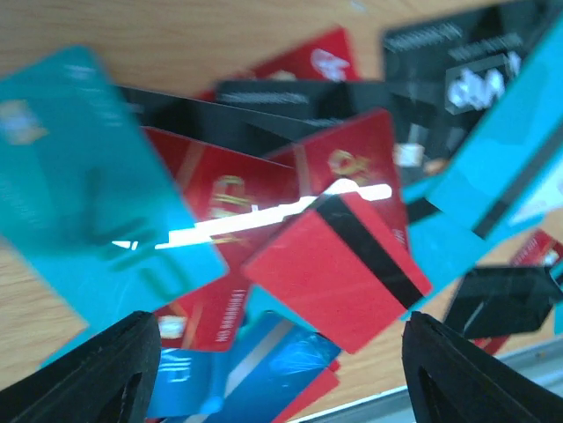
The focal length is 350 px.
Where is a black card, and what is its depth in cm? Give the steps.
Location: (251, 132)
Edge pixels: (132, 109), (295, 141)
Apparent span = √((295 - 132)² + (141 - 109)²) = 166 px
True span ≈ 5.2 cm
Distance = focal length × true span / apparent span = 350 × 5.2 / 166 = 11.0 cm
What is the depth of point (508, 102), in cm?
13.7
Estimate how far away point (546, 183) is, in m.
0.163
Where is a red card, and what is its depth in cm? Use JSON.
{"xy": [223, 182], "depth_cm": 11.7}
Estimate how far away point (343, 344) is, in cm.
17.0
